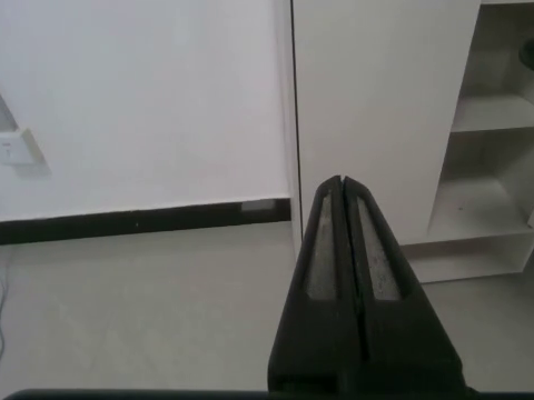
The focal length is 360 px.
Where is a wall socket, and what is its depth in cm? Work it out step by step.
Pixel: (13, 145)
Endpoints: (12, 132), (17, 164)
Apparent span = √((17 - 12)² + (164 - 132)²) = 32 px
Physical span ≈ 6.7 cm
Depth = focal length × physical span / apparent span = 360 × 6.7 / 32 = 75.4 cm
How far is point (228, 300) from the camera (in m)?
0.757
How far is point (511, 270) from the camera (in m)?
0.820
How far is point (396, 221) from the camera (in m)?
0.657
